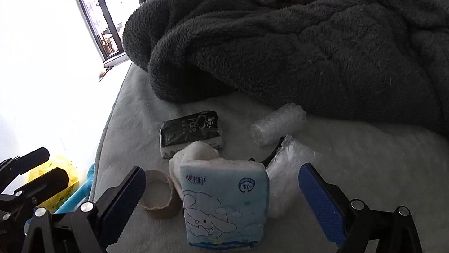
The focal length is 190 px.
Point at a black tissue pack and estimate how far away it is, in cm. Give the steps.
Position in the image: (191, 133)
Endpoints: (159, 140), (218, 128)
Size in the image = sqrt((218 - 159)**2 + (140 - 128)**2) = 60 px
Actual size ~ 7.1 cm
Depth = focal length * actual size / size in the image = 190 * 7.1 / 60 = 22.5 cm
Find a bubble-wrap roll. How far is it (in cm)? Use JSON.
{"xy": [279, 124], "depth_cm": 18.9}
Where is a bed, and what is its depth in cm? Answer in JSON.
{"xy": [361, 181], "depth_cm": 14.0}
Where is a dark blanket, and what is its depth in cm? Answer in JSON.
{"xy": [300, 50], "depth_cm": 21.5}
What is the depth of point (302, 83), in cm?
20.4
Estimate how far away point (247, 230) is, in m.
0.110
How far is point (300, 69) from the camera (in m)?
0.205
